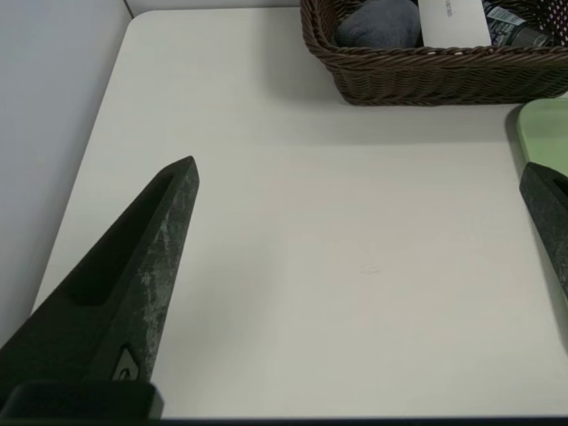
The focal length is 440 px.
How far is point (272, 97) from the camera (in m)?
0.463
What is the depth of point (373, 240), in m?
0.376
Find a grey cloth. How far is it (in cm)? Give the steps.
Location: (382, 28)
Endpoints: (343, 22), (420, 22)
Span in pixels = 420 - 343 = 77 px
True span ≈ 8.0 cm
Distance from the camera = focal length × true span / span in pixels = 440 × 8.0 / 77 = 45.7 cm
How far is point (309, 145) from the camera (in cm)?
42.9
